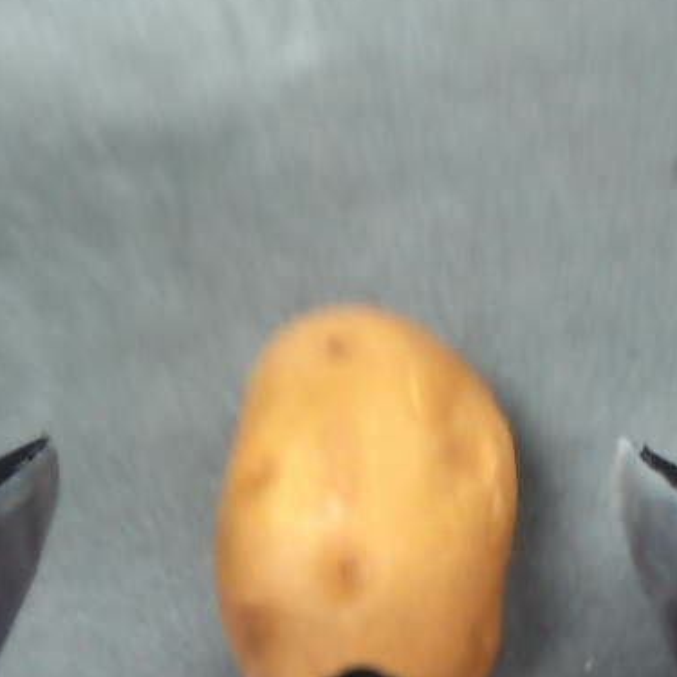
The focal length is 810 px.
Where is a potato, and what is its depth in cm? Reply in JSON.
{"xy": [367, 513], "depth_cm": 15.1}
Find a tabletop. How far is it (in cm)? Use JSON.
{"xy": [482, 107], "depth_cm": 26.0}
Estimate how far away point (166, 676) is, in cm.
19.1
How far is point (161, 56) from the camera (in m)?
0.27
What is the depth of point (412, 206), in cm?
24.4
